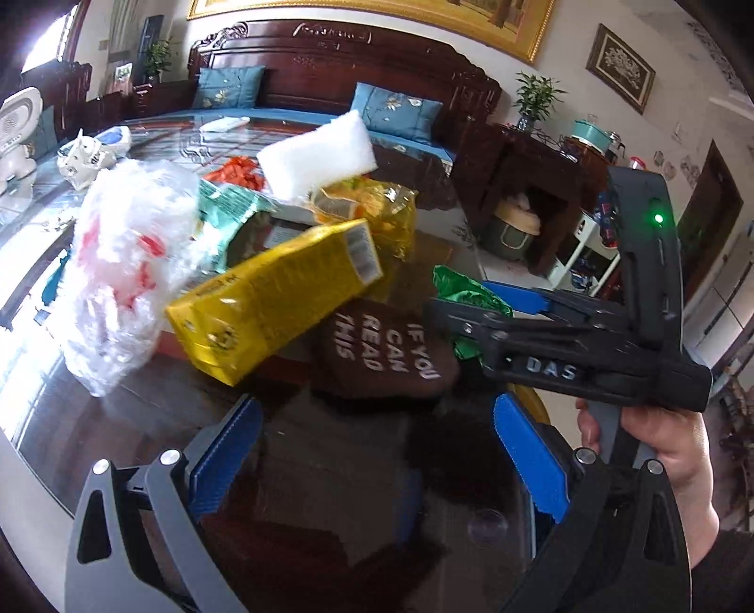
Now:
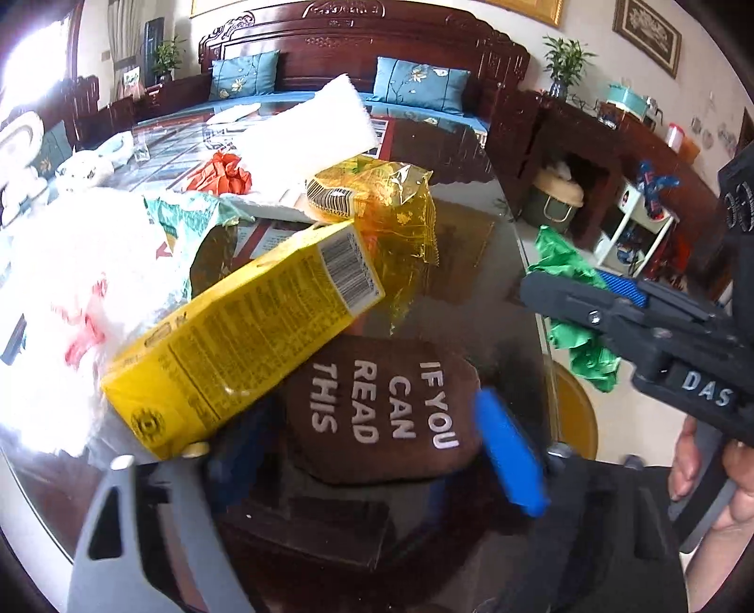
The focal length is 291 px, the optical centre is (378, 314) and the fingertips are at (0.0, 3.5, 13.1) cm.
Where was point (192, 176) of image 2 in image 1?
[210, 173]
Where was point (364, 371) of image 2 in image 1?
[371, 322]
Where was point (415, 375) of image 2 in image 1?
[404, 331]
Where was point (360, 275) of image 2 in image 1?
[369, 258]
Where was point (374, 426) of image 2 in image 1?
[378, 361]
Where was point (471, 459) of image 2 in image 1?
[448, 388]
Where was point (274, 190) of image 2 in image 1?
[284, 196]
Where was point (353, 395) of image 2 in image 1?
[363, 338]
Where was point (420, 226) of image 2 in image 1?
[403, 232]
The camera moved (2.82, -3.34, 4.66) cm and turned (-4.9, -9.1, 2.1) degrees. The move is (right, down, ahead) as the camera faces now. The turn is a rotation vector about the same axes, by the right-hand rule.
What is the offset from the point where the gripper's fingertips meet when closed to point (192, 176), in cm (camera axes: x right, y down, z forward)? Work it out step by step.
Same point in image 1: (210, 173)
Lens distortion: too large to triangulate
Depth by eye ≈ 19.6 cm
Right of the camera ≈ -16.4 cm
Down from the camera ≈ -12.3 cm
From the fingertips = (right, down, depth) - fingertips = (-16.4, -12.3, 19.6) - (0.0, 3.5, 13.1) = (-16.4, -15.8, 6.5) cm
Between the fingers? no
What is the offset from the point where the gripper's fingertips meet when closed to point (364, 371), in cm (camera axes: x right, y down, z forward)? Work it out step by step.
Same point in image 1: (371, 322)
Lens distortion: small
Corrected for the turn = (371, 322) rotated by (4.9, 9.1, -2.1) degrees = (417, 296)
Parallax in y = 296 - 371 = -75 px
Pixels from centre = 296 - 314 = -18 px
Depth = (focal length × move down - pixels from centre × move ahead) / parallax = (291 × (-3.34) - (-18) × 4.66) / (-75) = (-971.94 - (-83.88)) / (-75) = -888.06 / (-75) = 11.8 cm
Right of the camera = (x - centre x) × depth / focal length = (364 - 378) × 11.8 / 291 = -0.6 cm
Down from the camera = (y - centre y) × depth / focal length = (371 - 314) × 11.8 / 291 = 2.3 cm
From the fingertips = (right, down, depth) - fingertips = (-0.6, 2.3, 11.8) - (0.0, 3.5, 13.1) = (-0.6, -1.2, -1.3) cm
Between the fingers? maybe
